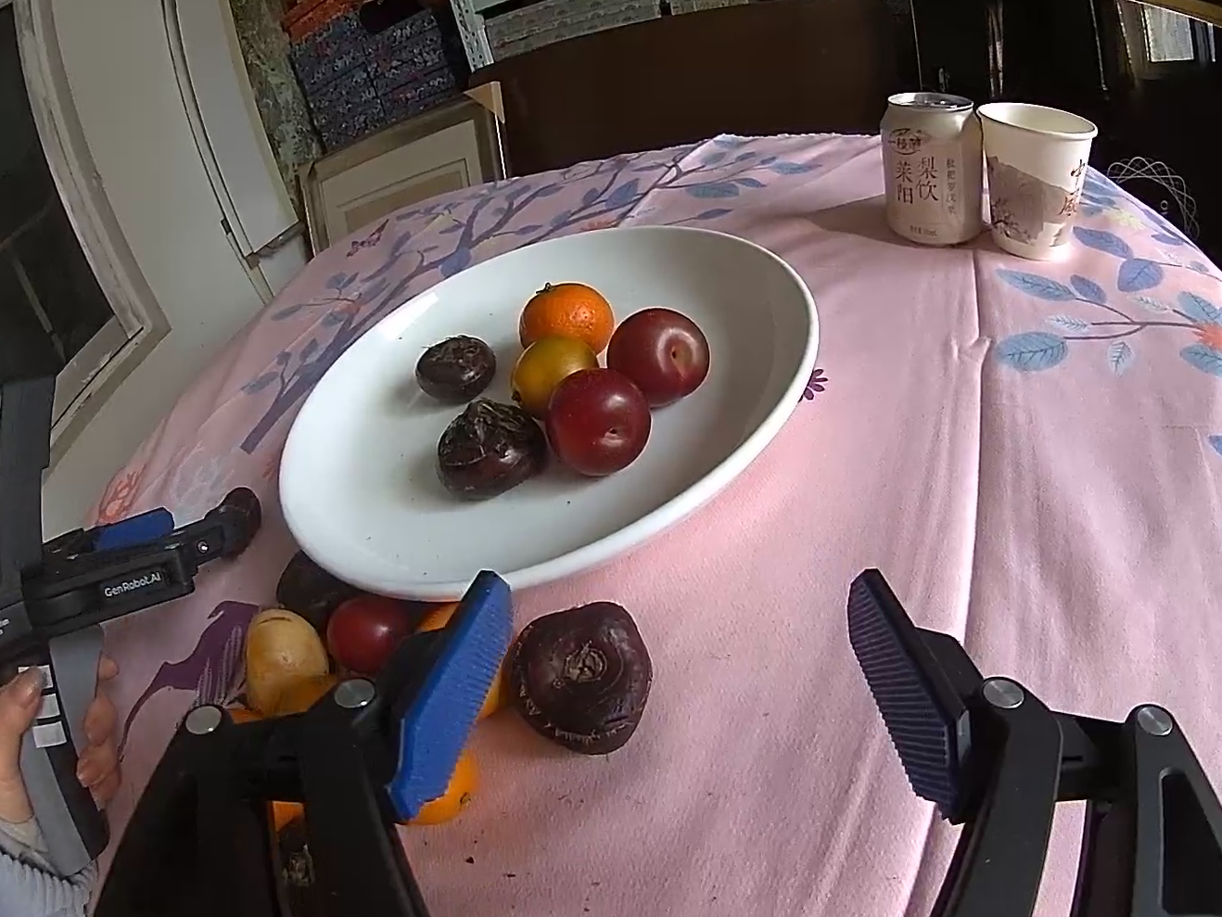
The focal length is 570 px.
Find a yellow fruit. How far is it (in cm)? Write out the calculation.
Pixel: (551, 370)
Opposite edges: (516, 395), (582, 341)
Apparent span = √((582 - 516)² + (395 - 341)²) = 85 px
Physical span ≈ 3.5 cm
Depth = focal length · physical span / apparent span = 570 · 3.5 / 85 = 23.5 cm
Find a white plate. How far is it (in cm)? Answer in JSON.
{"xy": [734, 282], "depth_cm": 28.4}
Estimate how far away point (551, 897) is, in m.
0.113
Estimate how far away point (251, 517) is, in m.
0.236
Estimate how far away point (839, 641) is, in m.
0.157
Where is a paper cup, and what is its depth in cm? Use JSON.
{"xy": [1036, 179], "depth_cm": 24.9}
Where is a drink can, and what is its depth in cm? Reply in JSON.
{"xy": [929, 170], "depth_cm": 28.6}
